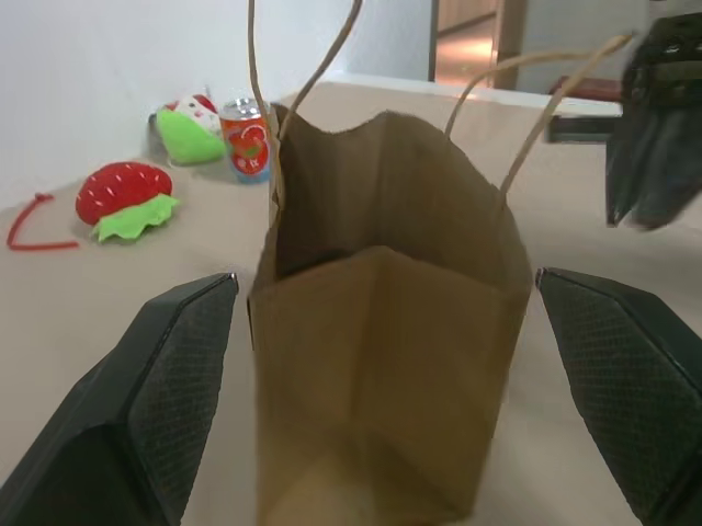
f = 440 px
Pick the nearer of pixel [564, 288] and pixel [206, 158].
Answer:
Pixel [564, 288] is in front.
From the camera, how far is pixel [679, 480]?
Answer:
Its depth is about 6.2 centimeters.
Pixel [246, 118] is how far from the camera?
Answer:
About 49.4 centimeters from the camera.
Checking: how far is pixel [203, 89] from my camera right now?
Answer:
Estimated at 67.3 centimeters.
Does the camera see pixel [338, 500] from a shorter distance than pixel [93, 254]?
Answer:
Yes
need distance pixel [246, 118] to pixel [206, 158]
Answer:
Around 10.6 centimeters.
